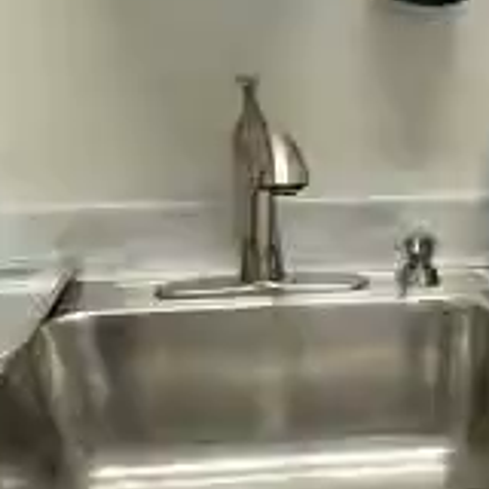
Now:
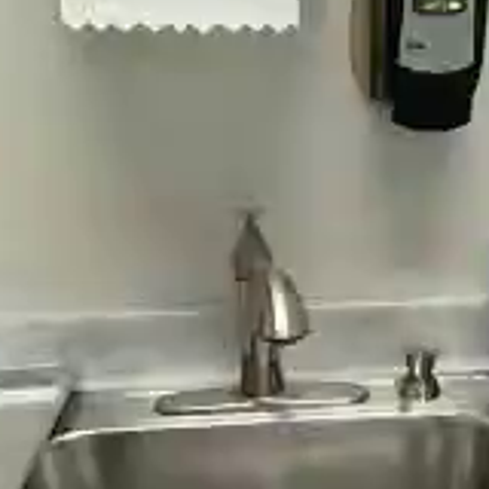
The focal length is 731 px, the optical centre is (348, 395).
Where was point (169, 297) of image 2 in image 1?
[168, 188]
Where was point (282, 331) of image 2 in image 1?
[283, 178]
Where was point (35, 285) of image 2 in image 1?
[35, 174]
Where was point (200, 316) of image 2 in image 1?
[199, 208]
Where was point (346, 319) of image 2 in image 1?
[346, 212]
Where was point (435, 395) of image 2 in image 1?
[434, 284]
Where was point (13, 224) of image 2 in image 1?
[13, 109]
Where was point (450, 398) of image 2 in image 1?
[449, 288]
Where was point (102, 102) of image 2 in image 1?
out of view
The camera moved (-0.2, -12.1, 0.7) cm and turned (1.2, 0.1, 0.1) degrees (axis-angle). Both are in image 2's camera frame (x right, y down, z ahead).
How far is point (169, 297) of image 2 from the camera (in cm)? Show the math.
Same point in image 1: (168, 188)
Lens distortion: small
Without the rotation = (168, 188) rotated by (-1.2, -0.1, -0.1) degrees = (167, 205)
Parallax in y = 205 - 297 = -92 px
Pixels from centre = 205 - 395 = -190 px
Depth = (focal length * move down - pixels from centre * move ahead) / parallax = (731 * (-12.1) - (-190) * 0.7) / (-92) = (-8845.1 - (-133)) / (-92) = -8712.1 / (-92) = 94.7 cm
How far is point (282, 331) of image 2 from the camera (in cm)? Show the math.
Same point in image 1: (283, 178)
Lens distortion: small
Without the rotation = (283, 178) rotated by (-1.2, -0.1, -0.1) degrees = (282, 195)
Parallax in y = 195 - 331 = -136 px
Pixels from centre = 195 - 395 = -200 px
Depth = (focal length * move down - pixels from centre * move ahead) / parallax = (731 * (-12.1) - (-200) * 0.7) / (-136) = (-8845.1 - (-140)) / (-136) = -8705.1 / (-136) = 64.0 cm
